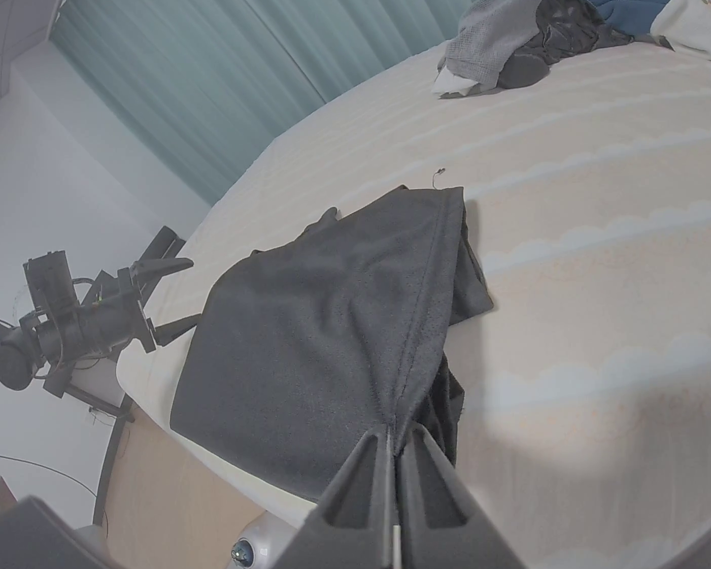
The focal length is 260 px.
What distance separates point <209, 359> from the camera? about 23.3 cm
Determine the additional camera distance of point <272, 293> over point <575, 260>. about 10.6 cm
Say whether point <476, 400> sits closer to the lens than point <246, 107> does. yes
